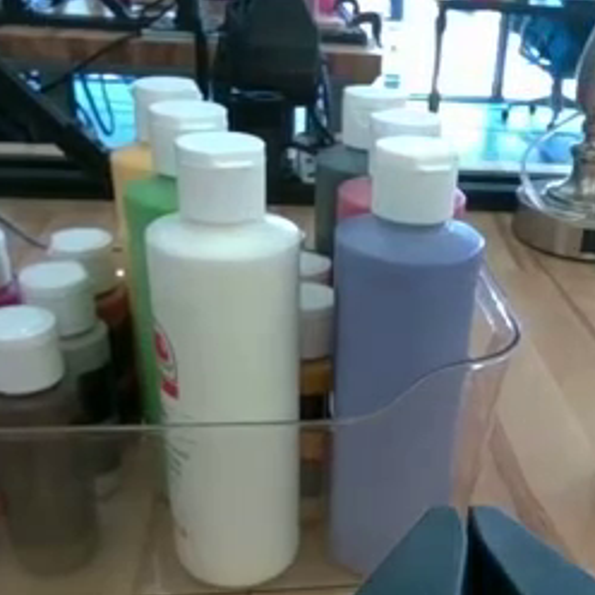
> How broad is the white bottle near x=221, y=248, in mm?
44 mm.
